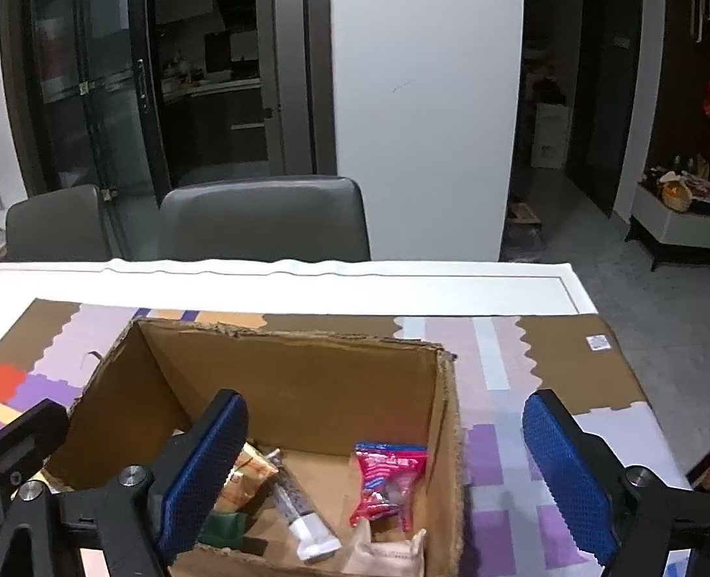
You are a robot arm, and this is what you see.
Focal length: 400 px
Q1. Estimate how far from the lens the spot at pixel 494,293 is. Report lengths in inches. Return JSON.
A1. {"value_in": 21.2}

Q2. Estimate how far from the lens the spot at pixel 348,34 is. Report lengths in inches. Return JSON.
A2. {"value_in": 41.4}

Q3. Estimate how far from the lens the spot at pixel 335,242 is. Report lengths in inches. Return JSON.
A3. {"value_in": 25.3}

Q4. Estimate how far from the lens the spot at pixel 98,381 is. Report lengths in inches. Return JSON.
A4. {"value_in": 9.0}

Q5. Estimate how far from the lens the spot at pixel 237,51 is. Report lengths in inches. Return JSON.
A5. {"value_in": 121.7}

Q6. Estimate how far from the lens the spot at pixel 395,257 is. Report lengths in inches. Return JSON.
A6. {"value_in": 59.2}

